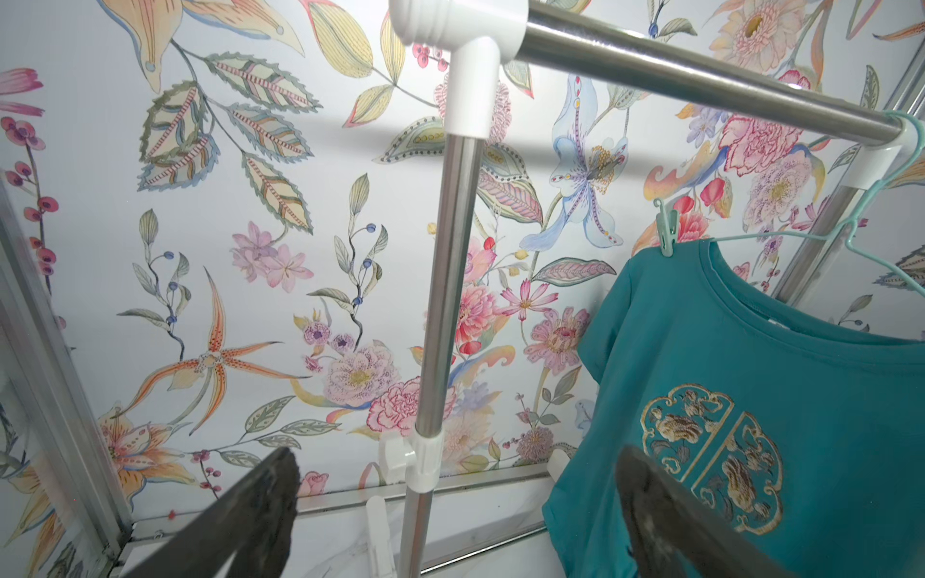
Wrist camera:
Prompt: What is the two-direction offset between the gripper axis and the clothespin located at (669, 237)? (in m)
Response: Right by 0.262 metres, then down by 0.047 metres.

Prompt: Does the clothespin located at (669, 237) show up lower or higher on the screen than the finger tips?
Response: Higher.

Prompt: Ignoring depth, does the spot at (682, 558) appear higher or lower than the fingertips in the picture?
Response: Lower.

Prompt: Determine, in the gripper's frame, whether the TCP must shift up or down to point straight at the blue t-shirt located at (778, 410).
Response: Down.

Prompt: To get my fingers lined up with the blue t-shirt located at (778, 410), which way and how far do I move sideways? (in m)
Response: Right by 0.337 metres.

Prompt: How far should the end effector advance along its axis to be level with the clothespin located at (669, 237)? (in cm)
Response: 31.8 centimetres.

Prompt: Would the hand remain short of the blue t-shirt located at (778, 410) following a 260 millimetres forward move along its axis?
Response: No.

